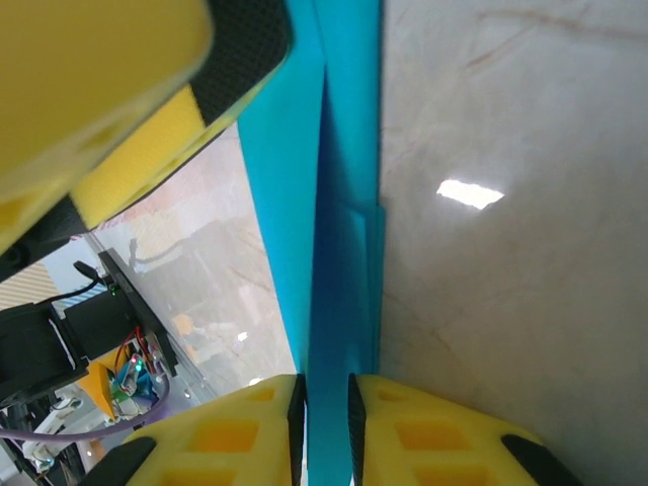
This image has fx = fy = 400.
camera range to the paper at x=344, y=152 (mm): 67
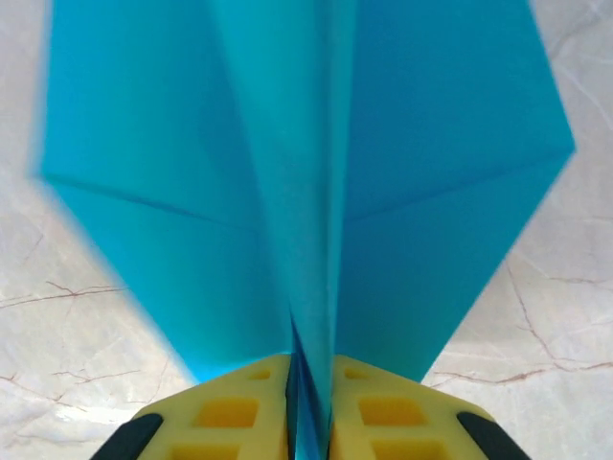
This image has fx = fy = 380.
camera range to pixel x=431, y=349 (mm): 103
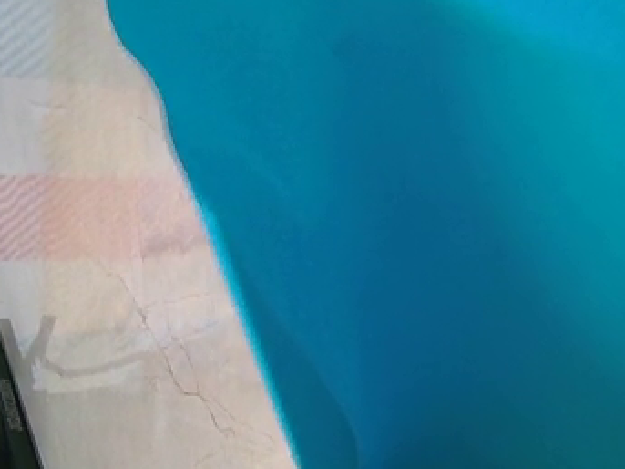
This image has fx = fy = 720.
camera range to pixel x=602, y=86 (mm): 66
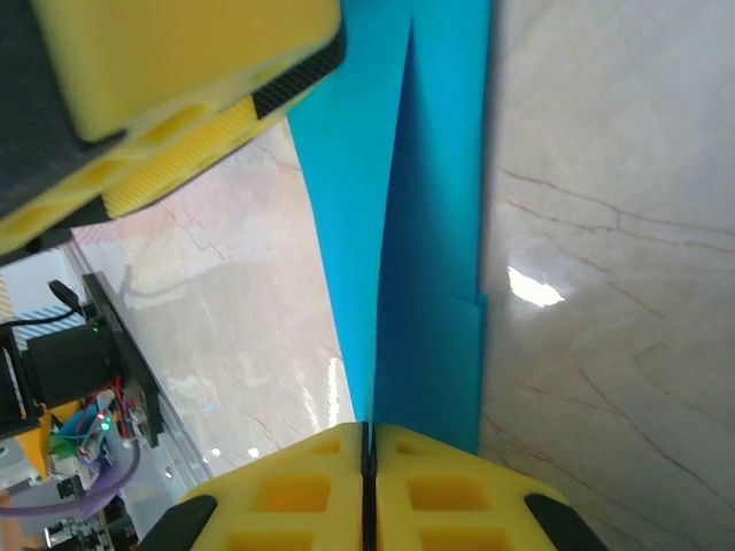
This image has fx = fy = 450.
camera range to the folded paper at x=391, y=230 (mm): 87
